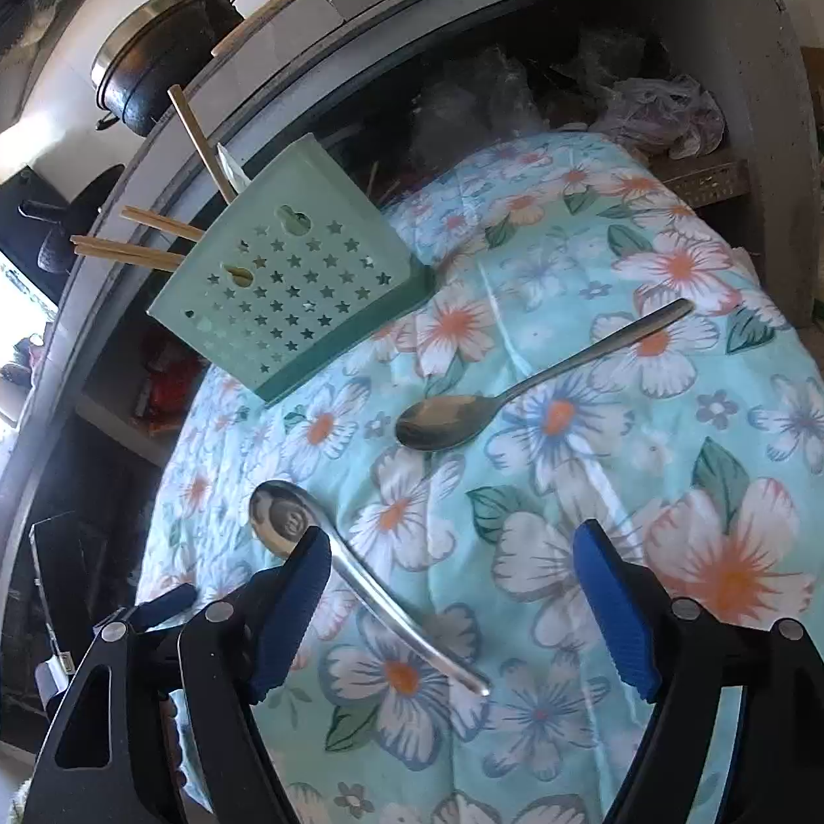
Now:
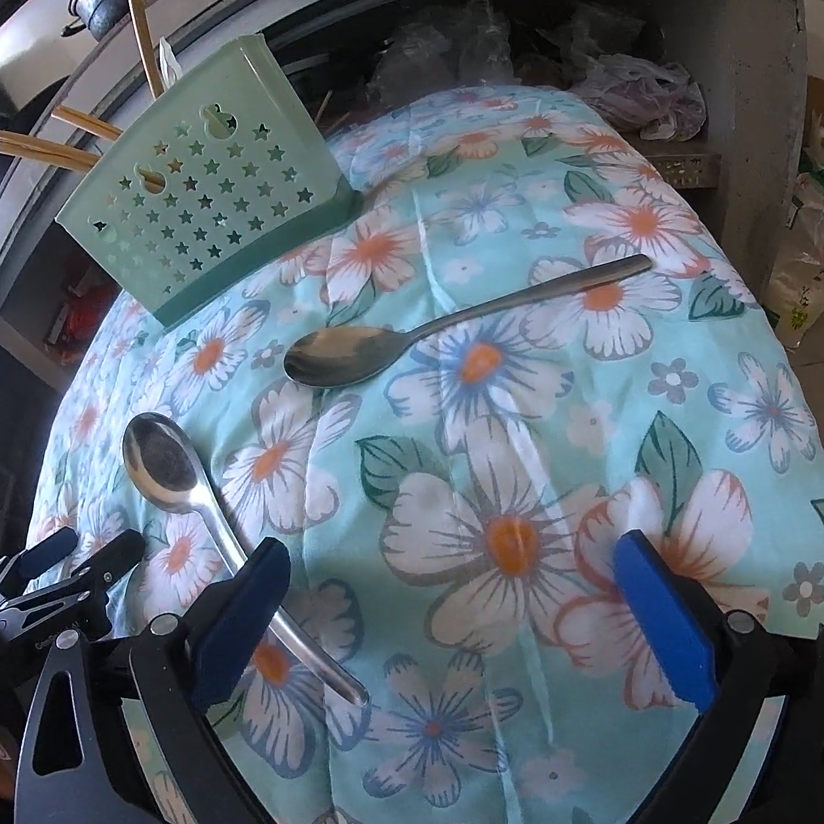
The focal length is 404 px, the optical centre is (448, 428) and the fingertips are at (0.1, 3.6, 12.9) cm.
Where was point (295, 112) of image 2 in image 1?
[360, 205]
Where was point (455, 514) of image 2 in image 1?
[549, 542]
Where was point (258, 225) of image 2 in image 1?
[345, 308]
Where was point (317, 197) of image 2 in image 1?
[395, 279]
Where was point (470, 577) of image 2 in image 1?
[564, 590]
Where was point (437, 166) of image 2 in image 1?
[495, 237]
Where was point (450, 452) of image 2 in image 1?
[542, 493]
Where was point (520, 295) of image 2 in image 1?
[585, 354]
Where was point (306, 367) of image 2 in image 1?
[416, 435]
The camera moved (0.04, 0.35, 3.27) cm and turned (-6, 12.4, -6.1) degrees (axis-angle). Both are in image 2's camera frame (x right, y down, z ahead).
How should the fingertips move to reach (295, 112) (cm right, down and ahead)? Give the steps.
Match in image 1: (360, 205)
Lens distortion: too large to triangulate
Depth by eye ≈ 16.5 cm
Right of the camera ≈ -8.8 cm
Down from the camera ≈ -18.0 cm
From the fingertips = (right, down, depth) - fingertips = (-8.8, -18.0, 16.5) - (0.1, 3.6, 12.9) = (-8.9, -21.6, 3.6) cm
Would the fingertips close on that exact spot? no
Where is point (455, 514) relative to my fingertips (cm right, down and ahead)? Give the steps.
Match in image 1: (549, 542)
Lens distortion: too large to triangulate
Depth by eye ≈ 11.8 cm
Right of the camera = (x - centre x) · depth / focal length = (455 - 448) · 11.8 / 404 = 0.2 cm
Down from the camera = (y - centre y) · depth / focal length = (514 - 428) · 11.8 / 404 = 2.5 cm
From the fingertips = (right, down, depth) - fingertips = (0.2, 2.5, 11.8) - (0.1, 3.6, 12.9) = (0.1, -1.1, -1.1) cm
Would the fingertips close on that exact spot? maybe
